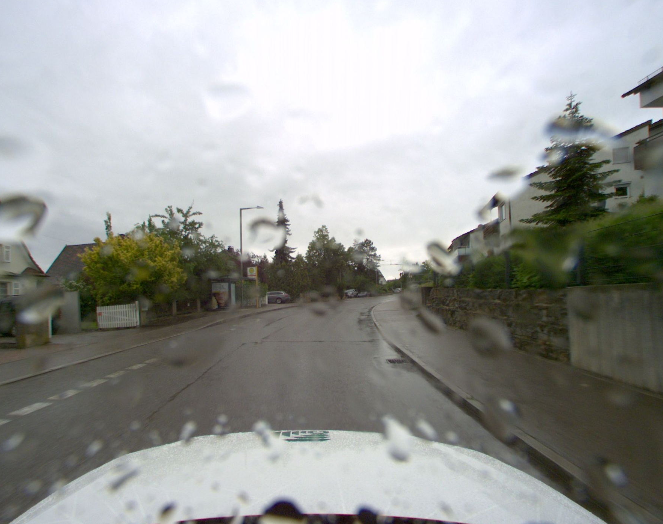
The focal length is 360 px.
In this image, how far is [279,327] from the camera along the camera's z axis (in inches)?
595

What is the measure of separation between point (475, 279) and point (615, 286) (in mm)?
6791

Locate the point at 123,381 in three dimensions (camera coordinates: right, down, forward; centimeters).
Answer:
(-359, 202, 579)

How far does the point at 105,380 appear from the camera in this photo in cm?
581

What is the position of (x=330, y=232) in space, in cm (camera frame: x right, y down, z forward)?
(-63, -444, 5753)

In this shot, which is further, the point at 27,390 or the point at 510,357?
the point at 510,357

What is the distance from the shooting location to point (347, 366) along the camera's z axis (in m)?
7.38

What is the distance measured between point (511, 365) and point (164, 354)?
25.1 feet

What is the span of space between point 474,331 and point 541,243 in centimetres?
337

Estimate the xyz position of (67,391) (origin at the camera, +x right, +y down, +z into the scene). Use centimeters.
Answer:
(-408, 195, 507)

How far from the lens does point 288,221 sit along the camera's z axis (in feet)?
184

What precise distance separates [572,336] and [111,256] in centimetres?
1641

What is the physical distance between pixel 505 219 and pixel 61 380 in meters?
34.1

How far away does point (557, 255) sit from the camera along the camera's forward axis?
8486 mm

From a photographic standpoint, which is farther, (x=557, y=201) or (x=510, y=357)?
(x=557, y=201)

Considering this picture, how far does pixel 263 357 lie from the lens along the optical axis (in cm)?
822

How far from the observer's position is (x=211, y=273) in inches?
944

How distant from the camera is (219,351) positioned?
29.9 feet

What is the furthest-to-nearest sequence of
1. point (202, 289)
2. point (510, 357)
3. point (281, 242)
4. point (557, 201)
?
point (281, 242) > point (202, 289) > point (557, 201) > point (510, 357)

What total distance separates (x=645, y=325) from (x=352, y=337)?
7.84 m

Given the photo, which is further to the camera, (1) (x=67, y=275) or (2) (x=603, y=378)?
(1) (x=67, y=275)

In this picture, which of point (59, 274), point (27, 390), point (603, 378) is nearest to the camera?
point (27, 390)

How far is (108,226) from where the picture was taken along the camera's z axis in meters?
17.1
